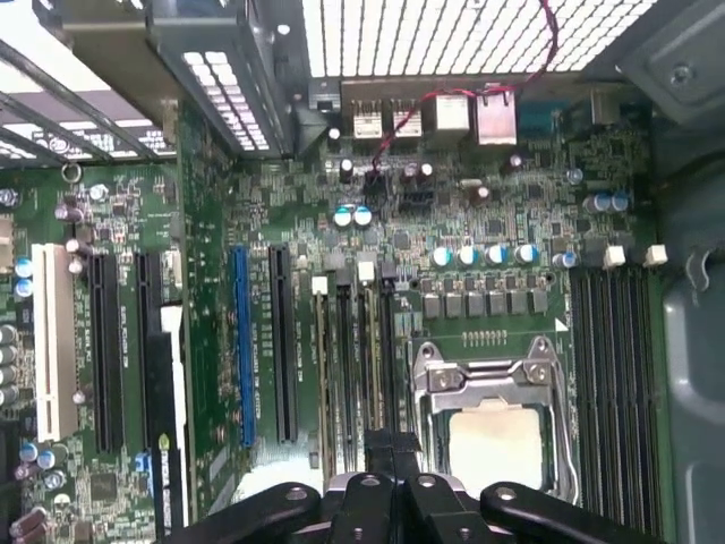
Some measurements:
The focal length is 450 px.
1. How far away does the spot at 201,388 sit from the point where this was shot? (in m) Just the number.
0.150
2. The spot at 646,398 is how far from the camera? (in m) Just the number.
0.215
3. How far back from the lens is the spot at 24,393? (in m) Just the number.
0.205
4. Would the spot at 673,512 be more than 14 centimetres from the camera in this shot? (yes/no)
yes
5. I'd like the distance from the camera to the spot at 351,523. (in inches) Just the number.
3.6
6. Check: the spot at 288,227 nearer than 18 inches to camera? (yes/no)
yes
